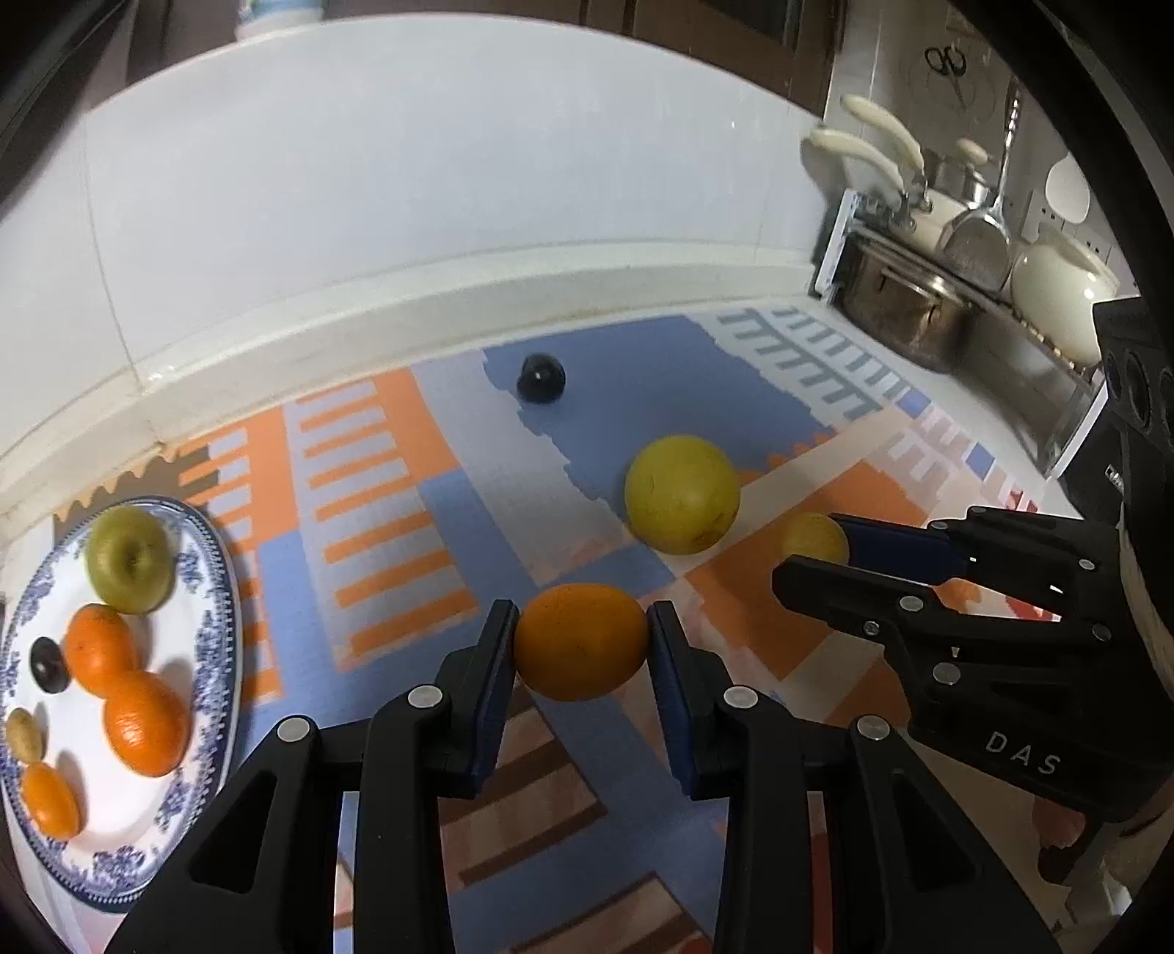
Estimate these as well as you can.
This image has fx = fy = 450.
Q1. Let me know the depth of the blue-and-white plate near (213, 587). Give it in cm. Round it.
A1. 14

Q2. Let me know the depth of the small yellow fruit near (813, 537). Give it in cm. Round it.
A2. 14

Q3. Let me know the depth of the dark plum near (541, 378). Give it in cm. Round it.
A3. 25

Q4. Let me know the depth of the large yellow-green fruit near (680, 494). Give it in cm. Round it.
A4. 17

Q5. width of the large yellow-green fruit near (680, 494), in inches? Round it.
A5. 2

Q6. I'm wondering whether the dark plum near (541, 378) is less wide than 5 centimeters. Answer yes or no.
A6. yes

